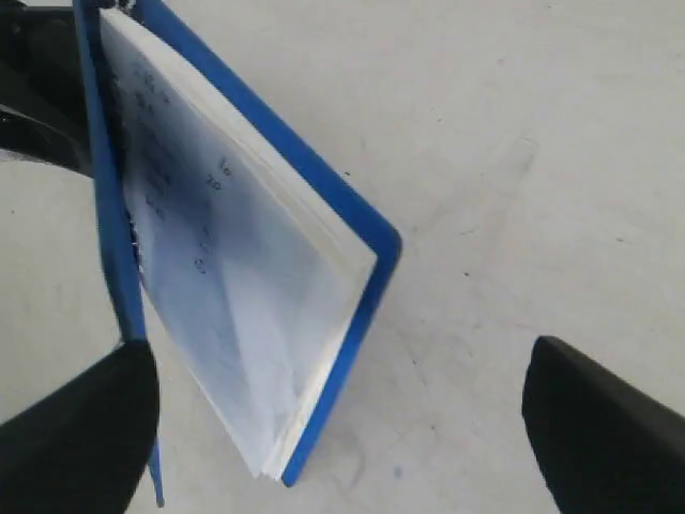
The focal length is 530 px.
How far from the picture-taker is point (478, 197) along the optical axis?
9.07 inches

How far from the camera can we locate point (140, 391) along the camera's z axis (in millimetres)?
95

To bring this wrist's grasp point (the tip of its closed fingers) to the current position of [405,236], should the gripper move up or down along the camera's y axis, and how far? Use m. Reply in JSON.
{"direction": "up", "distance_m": 0.032}

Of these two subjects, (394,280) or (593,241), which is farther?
(394,280)

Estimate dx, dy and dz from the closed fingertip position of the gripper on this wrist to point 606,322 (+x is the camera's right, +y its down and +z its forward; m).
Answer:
(0.097, 0.000, 0.073)

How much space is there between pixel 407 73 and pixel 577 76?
8.1cm

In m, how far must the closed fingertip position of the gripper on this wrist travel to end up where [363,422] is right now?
0.136

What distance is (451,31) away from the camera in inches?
9.99

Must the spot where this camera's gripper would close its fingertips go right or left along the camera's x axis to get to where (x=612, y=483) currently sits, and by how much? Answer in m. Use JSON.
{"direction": "right", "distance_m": 0.036}

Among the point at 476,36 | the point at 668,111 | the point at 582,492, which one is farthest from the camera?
the point at 476,36

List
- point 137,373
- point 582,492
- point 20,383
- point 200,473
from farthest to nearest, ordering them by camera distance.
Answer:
point 20,383 > point 200,473 > point 137,373 > point 582,492

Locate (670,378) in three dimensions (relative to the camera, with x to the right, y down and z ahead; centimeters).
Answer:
(11.0, 4.8, 17.8)

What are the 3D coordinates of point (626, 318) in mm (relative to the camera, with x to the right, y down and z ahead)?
(101, 30, 189)

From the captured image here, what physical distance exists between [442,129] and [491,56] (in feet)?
0.124

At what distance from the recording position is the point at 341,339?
0.161 metres

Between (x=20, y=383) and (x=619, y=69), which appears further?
(x=20, y=383)

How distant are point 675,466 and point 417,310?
171 mm

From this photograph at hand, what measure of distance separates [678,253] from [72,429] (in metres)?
0.189

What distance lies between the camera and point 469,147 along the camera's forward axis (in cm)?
23.7

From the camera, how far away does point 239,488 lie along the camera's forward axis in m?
0.281

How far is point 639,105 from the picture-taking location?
199 millimetres

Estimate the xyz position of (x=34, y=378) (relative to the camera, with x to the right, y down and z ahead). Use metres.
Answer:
(-0.245, 0.115, 0.426)

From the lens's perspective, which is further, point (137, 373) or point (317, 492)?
point (317, 492)

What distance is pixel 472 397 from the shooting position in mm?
216

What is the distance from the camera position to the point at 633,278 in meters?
0.190

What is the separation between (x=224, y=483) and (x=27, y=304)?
0.904 feet

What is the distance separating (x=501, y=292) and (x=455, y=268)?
2.3 cm
